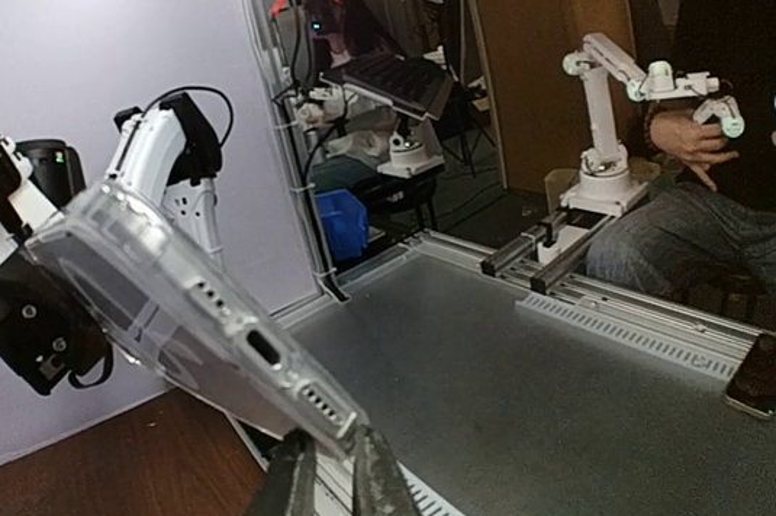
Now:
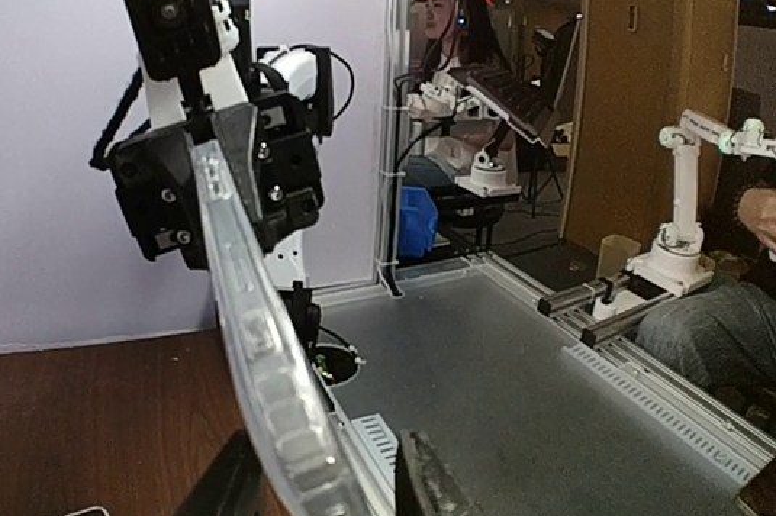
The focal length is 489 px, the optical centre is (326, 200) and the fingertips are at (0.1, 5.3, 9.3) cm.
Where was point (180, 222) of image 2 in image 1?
[51, 331]
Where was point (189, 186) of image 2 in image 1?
[46, 293]
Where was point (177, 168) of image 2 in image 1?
[33, 280]
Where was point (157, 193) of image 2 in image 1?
[19, 316]
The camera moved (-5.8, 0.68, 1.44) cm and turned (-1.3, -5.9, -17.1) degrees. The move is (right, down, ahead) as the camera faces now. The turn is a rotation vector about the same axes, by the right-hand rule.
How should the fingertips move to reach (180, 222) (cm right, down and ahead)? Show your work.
In image 1: (51, 331)
Lens distortion: too large to triangulate
Depth by eye ≈ 23.2 cm
Right of the camera ≈ -7.1 cm
Down from the camera ≈ 1.1 cm
Offset = (right, down, depth) − fingertips = (-7.1, 1.1, 23.2) − (0.1, 5.3, 9.3) = (-7.2, -4.2, 13.9) cm
Between the fingers? no
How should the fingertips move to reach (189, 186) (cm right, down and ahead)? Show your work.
In image 1: (46, 293)
Lens distortion: too large to triangulate
Depth by eye ≈ 19.5 cm
Right of the camera = (x − centre x) × depth / focal length = (189 − 326) × 19.5 / 489 = -5.5 cm
Down from the camera = (y − centre y) × depth / focal length = (186 − 200) × 19.5 / 489 = -0.6 cm
Offset = (right, down, depth) − fingertips = (-5.5, -0.6, 19.5) − (0.1, 5.3, 9.3) = (-5.6, -5.9, 10.2) cm
Between the fingers? no
